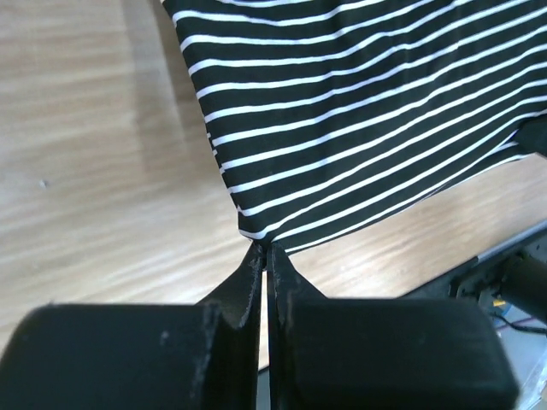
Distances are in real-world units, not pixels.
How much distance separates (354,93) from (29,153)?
163 millimetres

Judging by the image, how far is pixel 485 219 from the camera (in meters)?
0.358

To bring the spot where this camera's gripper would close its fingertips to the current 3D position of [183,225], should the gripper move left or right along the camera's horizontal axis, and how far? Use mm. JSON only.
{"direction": "left", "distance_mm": 50}

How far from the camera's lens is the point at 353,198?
192 mm

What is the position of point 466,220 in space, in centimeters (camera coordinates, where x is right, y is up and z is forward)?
(19.7, -1.4, 34.1)

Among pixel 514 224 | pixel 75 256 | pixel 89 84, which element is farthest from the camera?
pixel 514 224

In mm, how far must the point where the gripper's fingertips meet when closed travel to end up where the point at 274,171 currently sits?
42

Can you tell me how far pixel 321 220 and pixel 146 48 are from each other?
12.2cm

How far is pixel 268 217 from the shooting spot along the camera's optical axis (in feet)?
0.550

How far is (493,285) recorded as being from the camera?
395mm

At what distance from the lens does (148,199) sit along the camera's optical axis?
0.180m

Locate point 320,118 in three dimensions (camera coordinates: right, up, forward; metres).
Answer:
(0.025, 0.048, 0.182)

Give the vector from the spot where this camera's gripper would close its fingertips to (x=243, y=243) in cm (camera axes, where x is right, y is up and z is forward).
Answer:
(-1.7, -0.5, 7.1)

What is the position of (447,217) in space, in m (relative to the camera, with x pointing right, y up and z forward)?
(0.167, -0.010, 0.322)

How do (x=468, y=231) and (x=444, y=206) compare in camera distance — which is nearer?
(x=444, y=206)

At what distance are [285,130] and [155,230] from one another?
0.298ft

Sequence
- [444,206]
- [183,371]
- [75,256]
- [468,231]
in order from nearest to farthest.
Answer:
[183,371], [75,256], [444,206], [468,231]

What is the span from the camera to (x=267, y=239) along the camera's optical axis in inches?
6.51

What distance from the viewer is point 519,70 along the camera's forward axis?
0.696 ft

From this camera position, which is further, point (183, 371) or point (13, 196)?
point (13, 196)

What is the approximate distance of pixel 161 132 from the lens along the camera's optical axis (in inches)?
6.68

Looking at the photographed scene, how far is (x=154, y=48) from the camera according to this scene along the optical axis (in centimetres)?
15.4

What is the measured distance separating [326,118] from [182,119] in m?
0.076

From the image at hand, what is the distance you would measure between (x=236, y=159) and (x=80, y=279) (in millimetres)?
107

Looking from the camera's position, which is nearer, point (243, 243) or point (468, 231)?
point (243, 243)

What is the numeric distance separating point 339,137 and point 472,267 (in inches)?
11.44

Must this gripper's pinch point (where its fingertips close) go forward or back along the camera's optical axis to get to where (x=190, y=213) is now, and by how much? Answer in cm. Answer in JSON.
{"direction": "forward", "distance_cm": 4.5}
